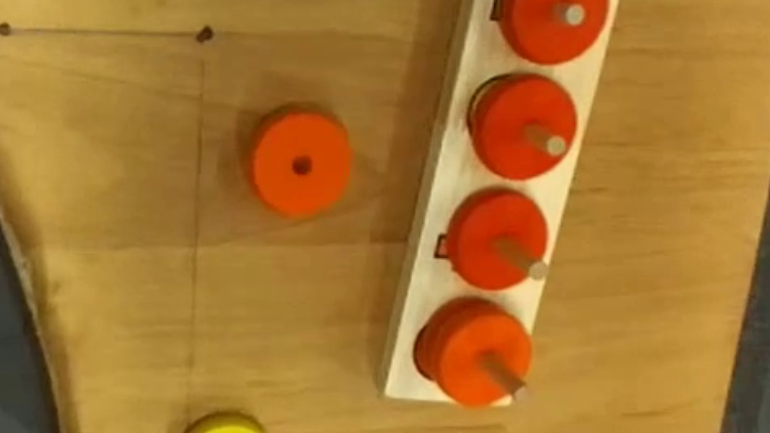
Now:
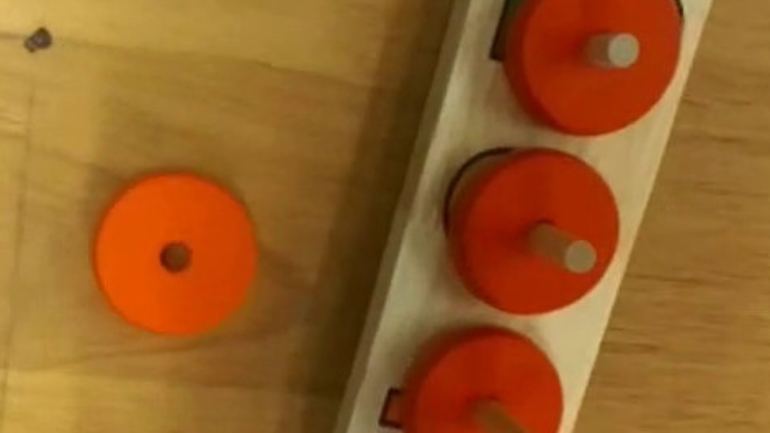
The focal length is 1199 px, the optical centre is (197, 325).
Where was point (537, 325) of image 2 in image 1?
[529, 186]
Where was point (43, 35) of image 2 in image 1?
[207, 30]
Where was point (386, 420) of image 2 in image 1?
[438, 255]
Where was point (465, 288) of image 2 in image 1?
[483, 166]
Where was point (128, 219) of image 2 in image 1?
[271, 144]
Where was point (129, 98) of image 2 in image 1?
[263, 65]
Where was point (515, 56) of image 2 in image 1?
[507, 17]
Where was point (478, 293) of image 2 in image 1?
[492, 169]
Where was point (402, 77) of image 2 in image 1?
[434, 32]
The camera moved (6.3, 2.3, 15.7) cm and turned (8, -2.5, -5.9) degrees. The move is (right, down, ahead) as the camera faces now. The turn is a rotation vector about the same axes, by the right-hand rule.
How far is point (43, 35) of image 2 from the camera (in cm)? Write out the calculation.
In image 1: (207, 30)
Lens distortion: small
Corrected for the turn = (207, 30) rotated by (-8, 2.5, 5.9) degrees = (280, 207)
Disparity in x = 280 - 43 = 237 px
Pixels from centre = 280 - 197 = 83 px
Depth = (focal length * move right - pixels from centre * move ahead) / disparity = (1199 * 6.3 - 83 * 15.7) / 237 = (7553.7 - 1303.1) / 237 = 6250.6 / 237 = 26.4 cm
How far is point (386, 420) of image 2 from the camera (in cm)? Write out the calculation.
In image 1: (438, 255)
Lens distortion: small
Corrected for the turn = (438, 255) rotated by (-8, 2.5, 5.9) degrees = (491, 451)
Disparity in x = 491 - 386 = 105 px
Pixels from centre = 491 - 197 = 294 px
Depth = (focal length * move right - pixels from centre * move ahead) / disparity = (1199 * 6.3 - 294 * 15.7) / 105 = (7553.7 - 4615.8) / 105 = 2937.9 / 105 = 28.0 cm
